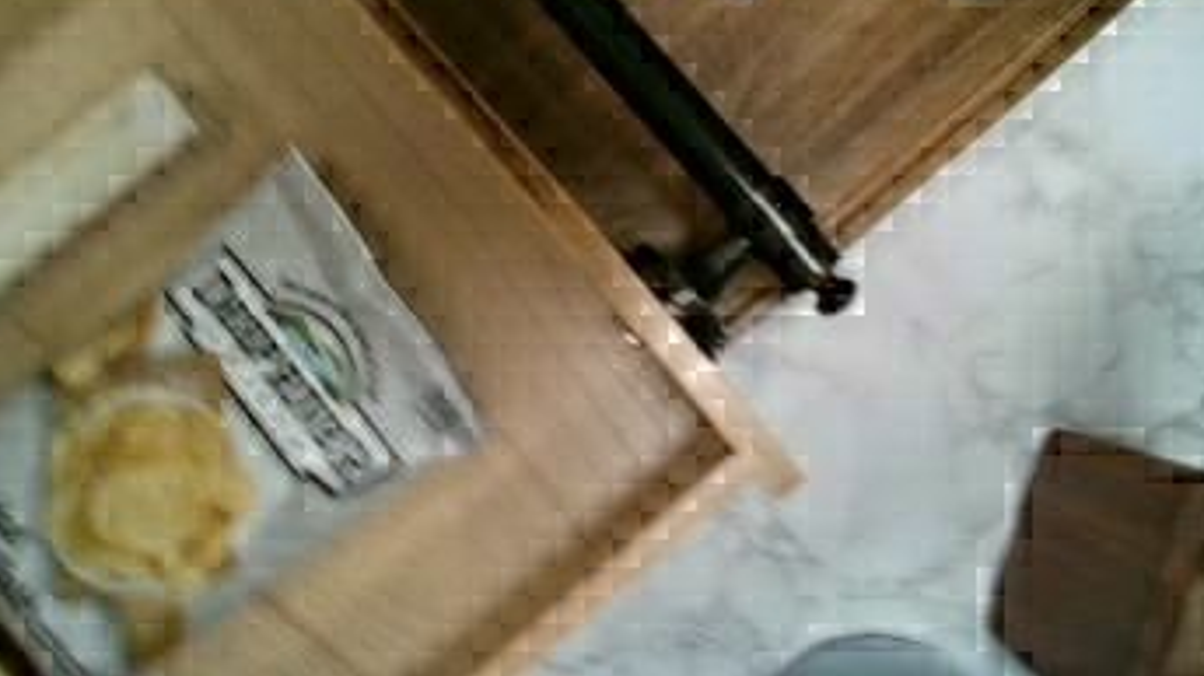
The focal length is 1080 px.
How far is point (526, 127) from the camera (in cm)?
42.9
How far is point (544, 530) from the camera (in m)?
0.408
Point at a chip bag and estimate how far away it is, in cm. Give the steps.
Pixel: (215, 418)
Endpoints: (99, 336), (285, 568)
Apparent span = √((285 - 99)² + (568 - 336)²) = 297 px
True span ≈ 10.4 cm
Distance = focal length × true span / apparent span = 1080 × 10.4 / 297 = 37.8 cm
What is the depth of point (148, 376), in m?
0.376
